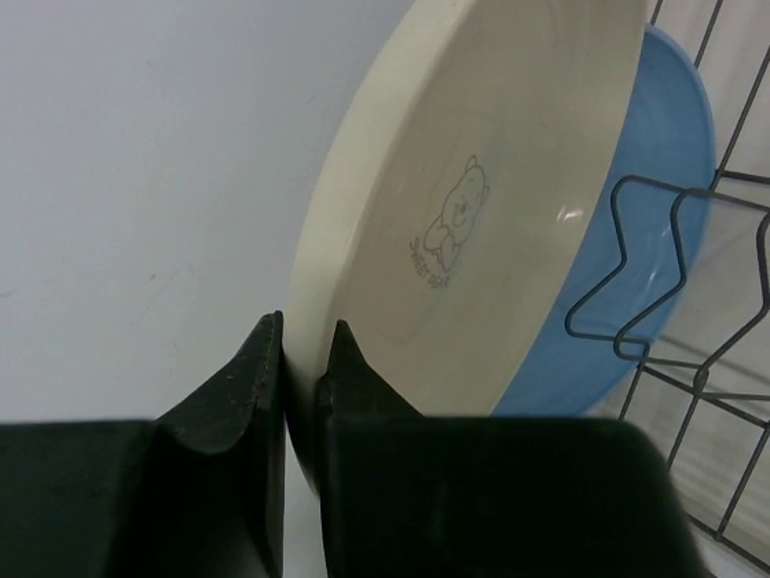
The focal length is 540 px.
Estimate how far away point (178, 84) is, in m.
0.328
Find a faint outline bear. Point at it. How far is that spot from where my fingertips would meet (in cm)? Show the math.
Where the fingertips would meet: at (310, 328), depth ~ 14.9 cm
Faint outline bear: at (450, 229), depth ~ 18.0 cm
Ahead = object depth - fingertip depth = 18.0 - 14.9 = 3.1 cm
Right of the fingertips ~ 4.5 cm
Down from the fingertips ~ -2.9 cm
Total distance = sqrt(ahead**2 + right**2 + down**2) = sqrt(3.1**2 + 4.5**2 + (-2.9)**2) = 6.2 cm
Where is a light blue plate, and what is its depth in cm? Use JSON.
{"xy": [567, 373], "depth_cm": 28.2}
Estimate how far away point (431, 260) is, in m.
0.176
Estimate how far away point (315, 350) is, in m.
0.104
